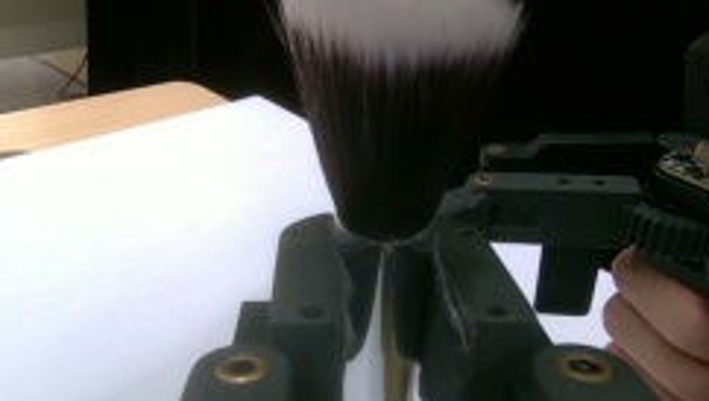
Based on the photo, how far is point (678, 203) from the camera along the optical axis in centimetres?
19.1

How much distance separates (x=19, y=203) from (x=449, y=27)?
1.275 feet

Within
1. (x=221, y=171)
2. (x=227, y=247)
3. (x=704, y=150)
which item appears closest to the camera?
(x=704, y=150)

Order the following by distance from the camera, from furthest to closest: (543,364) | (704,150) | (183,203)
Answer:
(183,203), (704,150), (543,364)

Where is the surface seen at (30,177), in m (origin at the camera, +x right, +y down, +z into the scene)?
(-0.222, -0.016, 0.422)

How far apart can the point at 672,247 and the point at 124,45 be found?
4.625 feet

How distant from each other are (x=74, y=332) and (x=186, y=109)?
0.35 m

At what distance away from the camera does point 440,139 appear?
0.08 metres

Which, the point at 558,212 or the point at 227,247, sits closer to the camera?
the point at 558,212

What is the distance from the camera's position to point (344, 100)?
3.12 inches

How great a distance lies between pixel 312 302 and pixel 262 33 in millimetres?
1340

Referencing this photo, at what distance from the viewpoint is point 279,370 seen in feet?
0.22

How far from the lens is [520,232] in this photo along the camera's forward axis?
0.20m

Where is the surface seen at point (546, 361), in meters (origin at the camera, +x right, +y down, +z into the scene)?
(0.022, 0.018, 0.072)

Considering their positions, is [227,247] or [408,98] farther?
[227,247]

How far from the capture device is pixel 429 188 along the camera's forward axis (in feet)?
0.28

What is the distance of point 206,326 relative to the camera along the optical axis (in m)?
0.34

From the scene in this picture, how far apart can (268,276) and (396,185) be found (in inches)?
12.50

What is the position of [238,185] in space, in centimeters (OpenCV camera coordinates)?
(-8.9, -1.1, 48.1)

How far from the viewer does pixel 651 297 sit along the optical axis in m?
0.20

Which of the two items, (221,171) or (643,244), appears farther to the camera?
(221,171)

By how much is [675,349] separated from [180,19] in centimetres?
143.4

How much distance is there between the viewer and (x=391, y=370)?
0.306 ft
